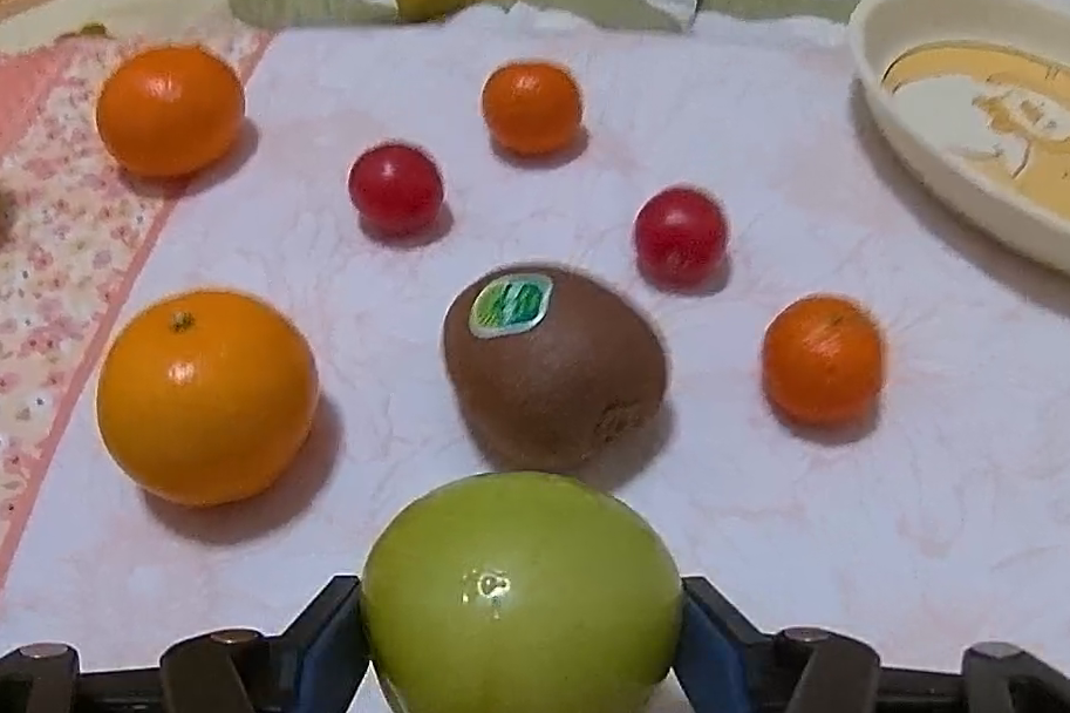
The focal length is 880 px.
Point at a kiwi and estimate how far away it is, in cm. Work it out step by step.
Pixel: (556, 367)
Edge pixels: (514, 266), (597, 463)
Size in the image = sqrt((597 - 514)^2 + (463 - 266)^2) = 214 px
Actual size: about 5.4 cm
Depth = focal length * actual size / size in the image = 880 * 5.4 / 214 = 22.2 cm
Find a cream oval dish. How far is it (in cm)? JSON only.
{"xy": [1060, 136], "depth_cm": 32.2}
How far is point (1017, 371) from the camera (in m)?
0.250
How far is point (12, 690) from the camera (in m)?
0.081
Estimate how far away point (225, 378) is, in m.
0.203
